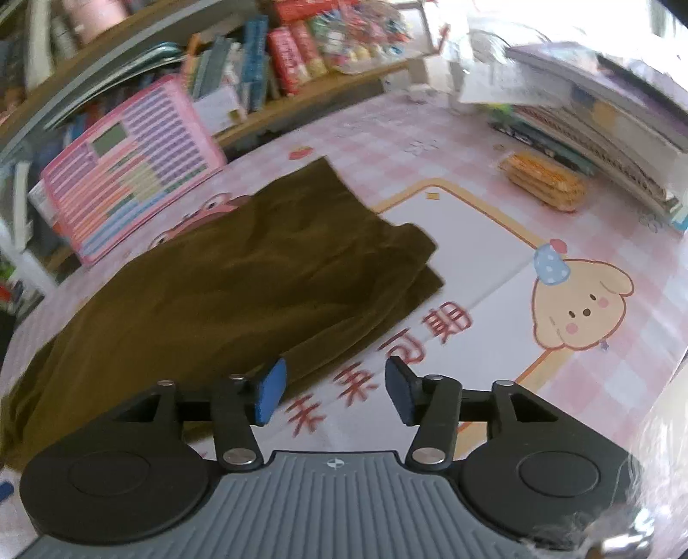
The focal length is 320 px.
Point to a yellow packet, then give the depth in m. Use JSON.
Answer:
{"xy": [544, 183], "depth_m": 0.223}

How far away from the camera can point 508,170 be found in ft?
0.839

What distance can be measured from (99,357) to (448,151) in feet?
1.395

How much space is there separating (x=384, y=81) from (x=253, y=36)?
0.444 meters

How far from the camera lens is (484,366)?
0.170 meters

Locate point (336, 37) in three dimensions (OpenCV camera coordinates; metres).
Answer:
(0.008, -0.457, 0.460)

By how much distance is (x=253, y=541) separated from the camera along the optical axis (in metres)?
0.035

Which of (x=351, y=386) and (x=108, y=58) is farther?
(x=108, y=58)

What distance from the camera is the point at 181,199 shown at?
466 mm

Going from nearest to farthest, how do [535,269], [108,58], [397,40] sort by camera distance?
[535,269] < [108,58] < [397,40]

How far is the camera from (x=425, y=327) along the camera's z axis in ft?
0.658

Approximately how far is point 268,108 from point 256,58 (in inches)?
4.19

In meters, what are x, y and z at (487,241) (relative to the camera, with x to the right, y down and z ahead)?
(0.121, -0.035, 0.229)

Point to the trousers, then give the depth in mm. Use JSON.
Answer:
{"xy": [224, 283], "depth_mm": 264}

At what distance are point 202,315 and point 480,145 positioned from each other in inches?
13.51

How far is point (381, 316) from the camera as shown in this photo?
194 millimetres

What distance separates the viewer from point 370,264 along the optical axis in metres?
0.215

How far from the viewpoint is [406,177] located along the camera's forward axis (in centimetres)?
31.4

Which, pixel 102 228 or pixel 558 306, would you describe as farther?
pixel 102 228
